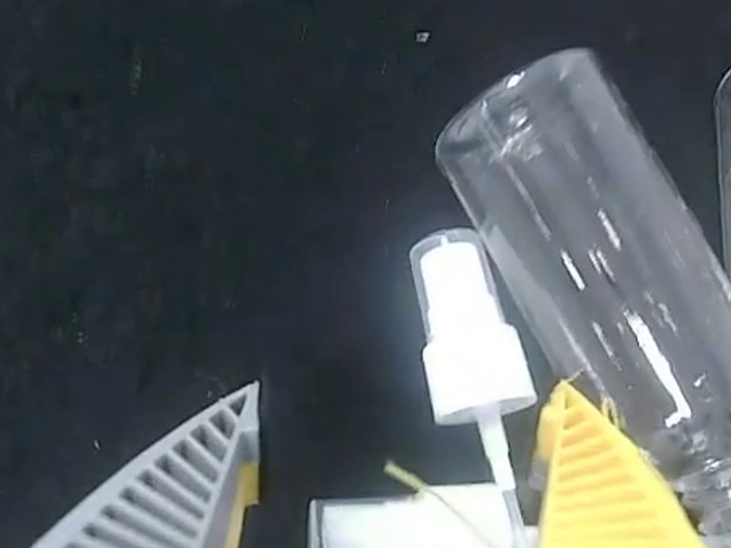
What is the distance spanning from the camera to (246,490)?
0.369ft

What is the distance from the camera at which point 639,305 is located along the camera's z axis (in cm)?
15.2

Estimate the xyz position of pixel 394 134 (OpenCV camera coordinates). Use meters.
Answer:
(0.007, -0.035, 0.188)

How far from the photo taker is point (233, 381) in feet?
0.54

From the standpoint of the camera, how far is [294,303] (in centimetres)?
17.2

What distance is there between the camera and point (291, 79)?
0.19 m

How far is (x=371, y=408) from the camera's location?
0.555 ft

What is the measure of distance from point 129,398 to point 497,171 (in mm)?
95

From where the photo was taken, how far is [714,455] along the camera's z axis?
0.15 m

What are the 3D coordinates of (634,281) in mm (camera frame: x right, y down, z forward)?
(55, 2, 152)

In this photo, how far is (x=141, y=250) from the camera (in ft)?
0.56

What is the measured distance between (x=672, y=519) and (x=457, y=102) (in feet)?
0.41

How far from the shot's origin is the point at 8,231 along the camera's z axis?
16.5 centimetres

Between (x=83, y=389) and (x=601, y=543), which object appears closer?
(x=601, y=543)

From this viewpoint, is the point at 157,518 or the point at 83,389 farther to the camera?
the point at 83,389

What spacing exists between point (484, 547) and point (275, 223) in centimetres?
8.7

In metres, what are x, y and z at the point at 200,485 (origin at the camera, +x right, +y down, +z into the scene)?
(-0.023, 0.030, 0.102)

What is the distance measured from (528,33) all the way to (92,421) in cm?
14.9

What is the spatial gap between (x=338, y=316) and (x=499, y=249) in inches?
1.60

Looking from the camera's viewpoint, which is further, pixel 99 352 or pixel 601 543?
pixel 99 352

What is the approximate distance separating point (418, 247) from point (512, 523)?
0.210 feet
